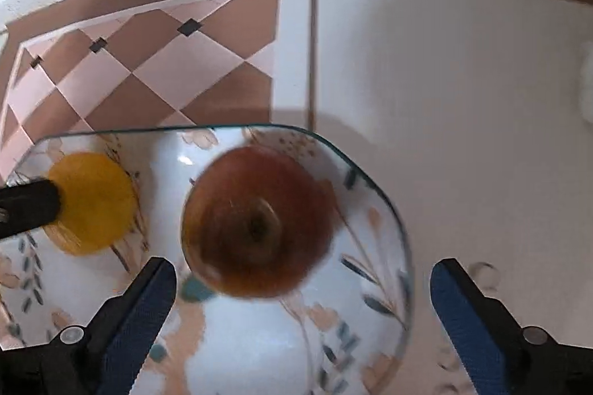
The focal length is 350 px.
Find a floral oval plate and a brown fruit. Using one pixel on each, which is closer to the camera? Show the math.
Floral oval plate: pixel (280, 368), depth ~ 16.2 cm
Brown fruit: pixel (254, 225), depth ~ 12.0 cm
Depths: 12.0 < 16.2
Answer: brown fruit
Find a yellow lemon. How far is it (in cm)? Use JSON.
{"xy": [93, 186], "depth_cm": 15.3}
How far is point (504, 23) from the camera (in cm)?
18.5
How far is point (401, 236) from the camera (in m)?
0.146
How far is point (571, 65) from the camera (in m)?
0.173
